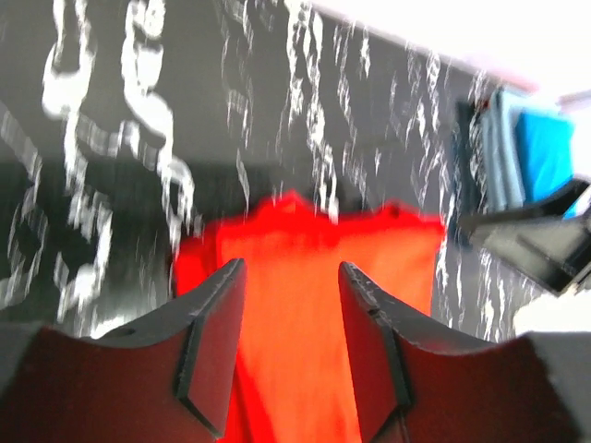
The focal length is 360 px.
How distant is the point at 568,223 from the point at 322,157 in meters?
0.200

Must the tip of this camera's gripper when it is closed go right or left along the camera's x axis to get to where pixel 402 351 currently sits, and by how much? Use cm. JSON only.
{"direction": "right", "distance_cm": 2.1}

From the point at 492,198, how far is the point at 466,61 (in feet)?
0.638

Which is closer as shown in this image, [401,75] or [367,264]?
[367,264]

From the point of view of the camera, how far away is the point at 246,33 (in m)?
0.253

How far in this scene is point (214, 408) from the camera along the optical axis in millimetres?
98

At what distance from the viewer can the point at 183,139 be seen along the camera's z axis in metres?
0.221

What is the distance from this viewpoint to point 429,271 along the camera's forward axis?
1.096 feet

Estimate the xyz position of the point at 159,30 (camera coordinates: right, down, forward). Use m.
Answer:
(-0.082, -0.116, 0.212)

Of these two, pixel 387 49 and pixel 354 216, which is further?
pixel 387 49

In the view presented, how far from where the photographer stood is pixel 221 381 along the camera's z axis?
0.105 m

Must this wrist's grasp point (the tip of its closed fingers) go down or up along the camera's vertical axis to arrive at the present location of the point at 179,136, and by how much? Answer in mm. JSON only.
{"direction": "up", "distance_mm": 74}

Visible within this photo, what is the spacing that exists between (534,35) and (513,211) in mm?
225

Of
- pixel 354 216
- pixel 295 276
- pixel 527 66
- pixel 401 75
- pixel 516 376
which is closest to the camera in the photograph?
pixel 516 376

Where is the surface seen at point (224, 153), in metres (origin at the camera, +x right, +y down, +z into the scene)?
(-0.048, -0.048, 0.240)

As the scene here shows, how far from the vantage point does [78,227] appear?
18.3 centimetres

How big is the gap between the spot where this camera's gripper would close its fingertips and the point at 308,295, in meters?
0.093

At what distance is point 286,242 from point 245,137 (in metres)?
0.081

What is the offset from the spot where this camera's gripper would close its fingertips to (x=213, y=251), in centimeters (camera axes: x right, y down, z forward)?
(-4.6, -0.4, 5.6)

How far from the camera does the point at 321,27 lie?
0.304 m

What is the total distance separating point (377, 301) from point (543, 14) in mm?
422

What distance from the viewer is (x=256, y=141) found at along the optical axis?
25.8cm

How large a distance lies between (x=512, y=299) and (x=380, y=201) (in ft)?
1.286

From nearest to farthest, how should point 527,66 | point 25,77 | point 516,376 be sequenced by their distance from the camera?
point 516,376 < point 25,77 < point 527,66

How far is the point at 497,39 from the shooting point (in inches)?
16.24

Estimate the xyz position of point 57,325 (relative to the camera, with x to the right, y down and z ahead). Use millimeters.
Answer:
(-118, 50, 176)

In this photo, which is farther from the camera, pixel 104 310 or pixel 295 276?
pixel 295 276
